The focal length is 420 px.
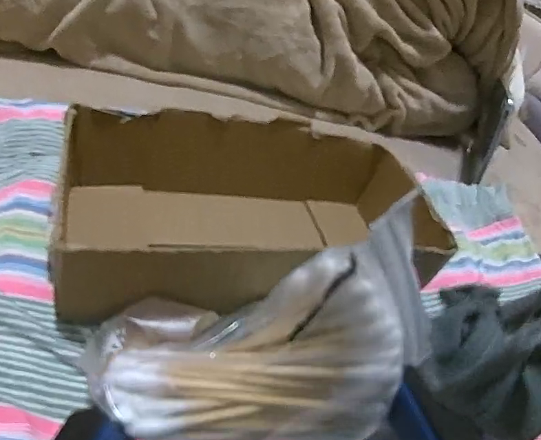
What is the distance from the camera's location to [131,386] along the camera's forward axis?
0.308ft

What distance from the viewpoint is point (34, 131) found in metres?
0.298

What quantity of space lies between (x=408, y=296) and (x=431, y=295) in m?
0.252

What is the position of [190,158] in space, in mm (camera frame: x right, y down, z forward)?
(-58, -45, 300)

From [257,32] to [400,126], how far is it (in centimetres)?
26.9

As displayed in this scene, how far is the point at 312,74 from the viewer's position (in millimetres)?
521

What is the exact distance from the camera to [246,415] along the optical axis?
97 mm

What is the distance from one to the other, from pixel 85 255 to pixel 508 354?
194 mm

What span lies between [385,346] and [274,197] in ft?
0.849

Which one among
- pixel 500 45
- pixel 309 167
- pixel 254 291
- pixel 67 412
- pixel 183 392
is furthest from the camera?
pixel 500 45

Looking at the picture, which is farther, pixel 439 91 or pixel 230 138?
pixel 439 91

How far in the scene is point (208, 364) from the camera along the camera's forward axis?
0.328 feet

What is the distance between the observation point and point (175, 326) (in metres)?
0.185

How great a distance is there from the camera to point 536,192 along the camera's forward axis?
2.528 feet

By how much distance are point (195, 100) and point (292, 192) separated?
207mm

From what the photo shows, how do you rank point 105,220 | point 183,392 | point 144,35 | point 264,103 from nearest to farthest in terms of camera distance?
point 183,392, point 105,220, point 144,35, point 264,103

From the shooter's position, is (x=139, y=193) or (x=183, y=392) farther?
(x=139, y=193)

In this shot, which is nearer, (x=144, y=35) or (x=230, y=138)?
(x=230, y=138)

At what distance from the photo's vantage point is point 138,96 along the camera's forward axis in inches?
17.62

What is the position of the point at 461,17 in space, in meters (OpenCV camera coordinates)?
(0.290, -0.318, 0.551)

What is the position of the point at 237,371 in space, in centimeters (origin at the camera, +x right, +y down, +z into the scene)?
(-0.8, 3.7, 9.8)

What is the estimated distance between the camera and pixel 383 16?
524 mm

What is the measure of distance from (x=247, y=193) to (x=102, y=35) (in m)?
0.280
